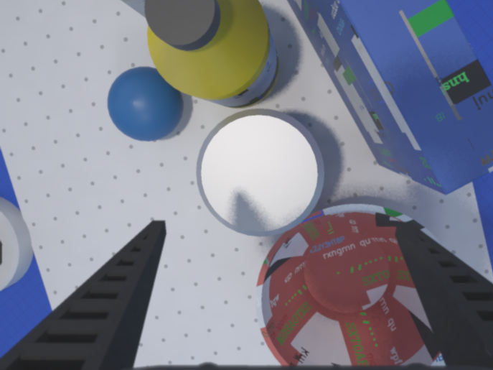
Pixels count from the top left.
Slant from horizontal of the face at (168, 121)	65 degrees
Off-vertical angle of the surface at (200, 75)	31 degrees
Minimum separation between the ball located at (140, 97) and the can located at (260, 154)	40 millimetres
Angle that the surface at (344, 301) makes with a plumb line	90 degrees
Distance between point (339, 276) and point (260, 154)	162 millimetres
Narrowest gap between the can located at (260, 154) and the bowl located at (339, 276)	6 millimetres
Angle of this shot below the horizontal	79 degrees
